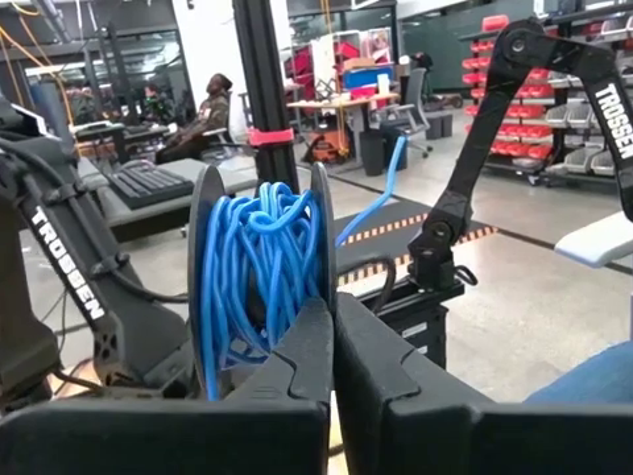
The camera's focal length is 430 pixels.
> Would you say the spot at [17, 186] lies more than 0.6 m from where the camera is? Write 1 for yes and 0 for no.
0
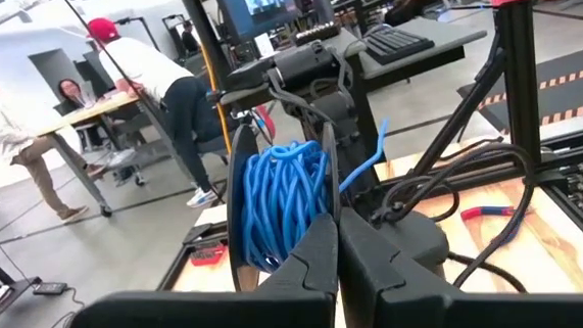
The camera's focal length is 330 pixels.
> Would you say the spot at [150, 154] lies more than 2 m from where the camera is? Write 1 for yes and 0 for no.
1
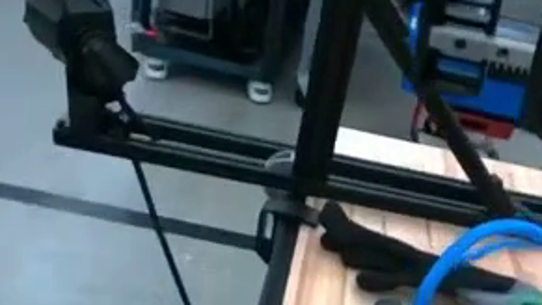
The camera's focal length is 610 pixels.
> Would you say the spot at [230, 64] lies more than 1.3 m from where the camera is? Write 1 for yes and 0 for no.
1
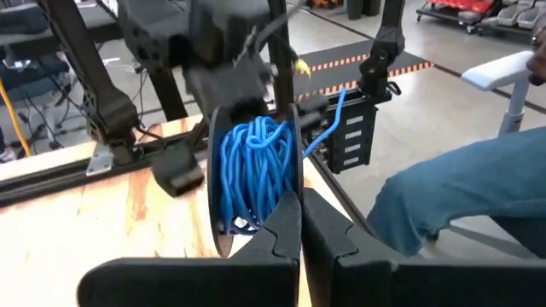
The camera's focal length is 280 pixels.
> Would you say the spot at [529, 137] lies more than 1.5 m from where the camera is? Write 1 for yes and 0 for no.
0
